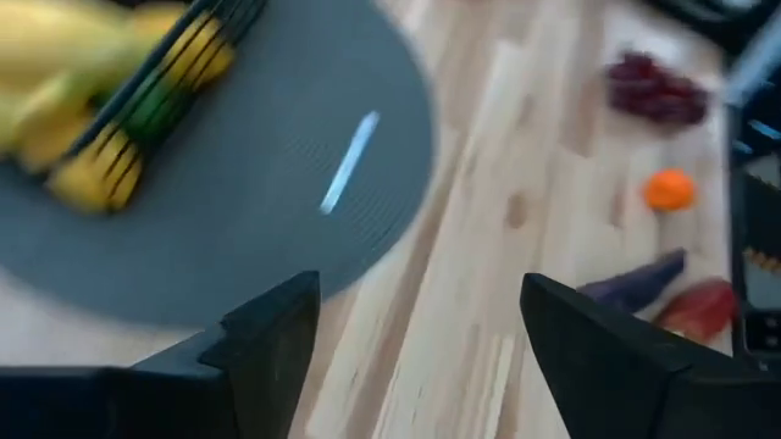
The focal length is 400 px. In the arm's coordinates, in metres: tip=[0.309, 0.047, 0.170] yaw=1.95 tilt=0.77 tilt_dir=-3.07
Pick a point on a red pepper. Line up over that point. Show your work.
Red pepper: pixel (698, 312)
Spot straight below the gripper: (334, 345)
Gap right in the picture ≈ 0.313 m
Gap up in the picture ≈ 0.029 m
Picture right, in the arm's axes = (cos(yaw), sin(yaw)) = (cos(1.95), sin(1.95)) = (-0.370, 0.929)
Picture up, in the arm's axes = (-sin(yaw), cos(yaw)) = (-0.929, -0.370)
Move = gap right × picture right + gap up × picture up = 0.313 × (-0.370, 0.929) + 0.029 × (-0.929, -0.370) = (-0.143, 0.280) m
New position = tip + move = (0.309, 0.047) + (-0.143, 0.280) = (0.166, 0.327) m
Distance to move = √((-0.143)² + 0.280²) = 0.314 m
Already lined up (within 0.02 m)? 0.314 ≥ 0.02, so no
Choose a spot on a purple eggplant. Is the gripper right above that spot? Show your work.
Purple eggplant: pixel (627, 292)
Spot straight below the gripper: (334, 345)
Gap right in the picture ≈ 0.242 m
Gap up in the picture ≈ 0.045 m
Picture right, in the arm's axes = (cos(yaw), sin(yaw)) = (cos(1.95), sin(1.95)) = (-0.370, 0.929)
Picture up, in the arm's axes = (-sin(yaw), cos(yaw)) = (-0.929, -0.370)
Move = gap right × picture right + gap up × picture up = 0.242 × (-0.370, 0.929) + 0.045 × (-0.929, -0.370) = (-0.131, 0.208) m
New position = tip + move = (0.309, 0.047) + (-0.131, 0.208) = (0.178, 0.255) m
Distance to move = √((-0.131)² + 0.208²) = 0.246 m
Lined up (within 0.02 m)? 0.246 ≥ 0.02, so no
